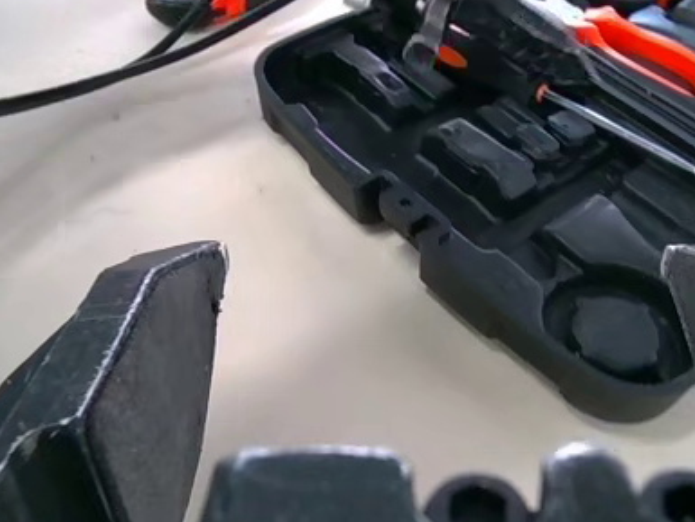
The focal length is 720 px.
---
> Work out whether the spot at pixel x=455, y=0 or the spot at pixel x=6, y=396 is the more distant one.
the spot at pixel x=455, y=0
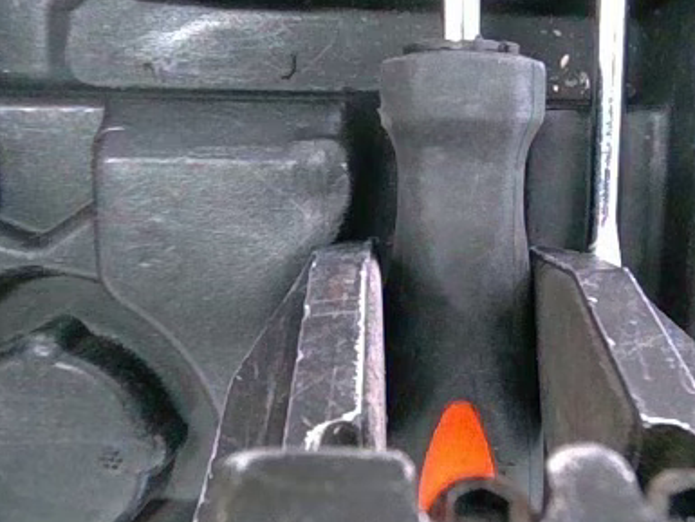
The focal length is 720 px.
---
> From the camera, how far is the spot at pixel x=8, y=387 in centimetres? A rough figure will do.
about 10cm
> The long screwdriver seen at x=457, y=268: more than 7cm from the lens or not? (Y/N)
Y
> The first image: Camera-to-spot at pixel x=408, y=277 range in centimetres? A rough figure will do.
about 28cm
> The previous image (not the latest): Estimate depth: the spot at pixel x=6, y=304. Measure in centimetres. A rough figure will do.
about 27cm
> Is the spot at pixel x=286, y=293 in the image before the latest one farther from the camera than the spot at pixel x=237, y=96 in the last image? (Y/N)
Y
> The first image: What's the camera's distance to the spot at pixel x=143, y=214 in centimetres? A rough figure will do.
about 30cm
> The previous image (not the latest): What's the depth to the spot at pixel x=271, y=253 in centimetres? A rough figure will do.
about 29cm
